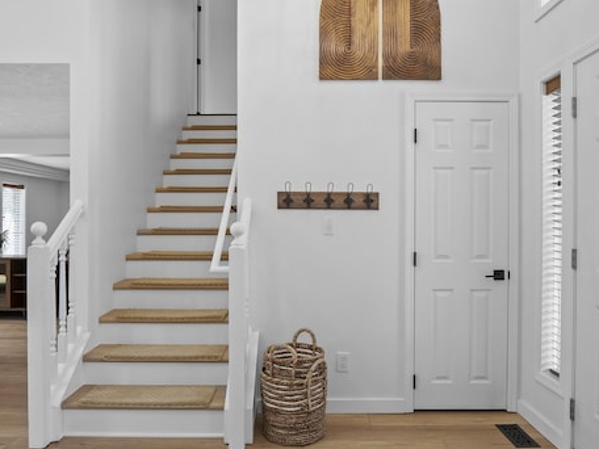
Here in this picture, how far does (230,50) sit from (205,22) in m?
0.51

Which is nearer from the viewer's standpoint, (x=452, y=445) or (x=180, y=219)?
(x=452, y=445)

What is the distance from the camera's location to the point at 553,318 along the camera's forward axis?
3.01m

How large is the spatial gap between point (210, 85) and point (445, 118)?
474 cm

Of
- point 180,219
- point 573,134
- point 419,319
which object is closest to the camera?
point 573,134

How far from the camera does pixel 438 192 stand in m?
3.34

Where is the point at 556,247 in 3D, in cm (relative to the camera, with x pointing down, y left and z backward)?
(13, -143, -300)

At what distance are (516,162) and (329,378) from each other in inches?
69.8

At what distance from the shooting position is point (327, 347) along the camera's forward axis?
3.36 m

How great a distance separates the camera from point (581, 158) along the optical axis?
2.67 m

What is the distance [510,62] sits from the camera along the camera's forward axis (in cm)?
338

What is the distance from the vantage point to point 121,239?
12.3 ft

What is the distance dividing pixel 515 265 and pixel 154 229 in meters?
2.65

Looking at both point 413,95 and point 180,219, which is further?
point 180,219

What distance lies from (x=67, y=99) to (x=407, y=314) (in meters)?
3.27

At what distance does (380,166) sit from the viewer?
337cm

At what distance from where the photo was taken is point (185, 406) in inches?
114

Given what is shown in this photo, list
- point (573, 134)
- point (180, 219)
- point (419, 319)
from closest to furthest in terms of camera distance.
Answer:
1. point (573, 134)
2. point (419, 319)
3. point (180, 219)

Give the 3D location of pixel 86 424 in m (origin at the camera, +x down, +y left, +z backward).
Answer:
(1.09, 1.16, -2.93)

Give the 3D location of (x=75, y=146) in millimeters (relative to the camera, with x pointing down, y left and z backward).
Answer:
(-468, 1342, -3244)

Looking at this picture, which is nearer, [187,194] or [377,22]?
[377,22]

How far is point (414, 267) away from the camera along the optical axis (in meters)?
3.34

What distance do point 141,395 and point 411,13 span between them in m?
2.80
